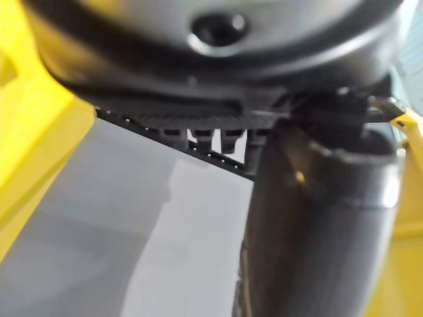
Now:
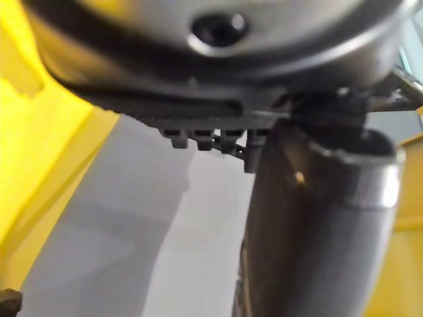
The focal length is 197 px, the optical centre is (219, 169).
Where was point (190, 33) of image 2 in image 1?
moved
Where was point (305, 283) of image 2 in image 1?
on the gripper
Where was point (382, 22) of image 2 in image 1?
on the gripper
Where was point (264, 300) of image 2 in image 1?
on the gripper
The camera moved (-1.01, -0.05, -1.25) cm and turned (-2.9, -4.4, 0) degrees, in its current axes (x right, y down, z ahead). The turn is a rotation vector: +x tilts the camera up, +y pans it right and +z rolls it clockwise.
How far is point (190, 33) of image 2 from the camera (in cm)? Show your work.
In image 1: it moved, so can't triangulate
Estimated depth ≈ 4.6 cm
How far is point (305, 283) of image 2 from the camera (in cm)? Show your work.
In image 1: it moves with the camera, so can't triangulate
Estimated depth ≈ 5.1 cm
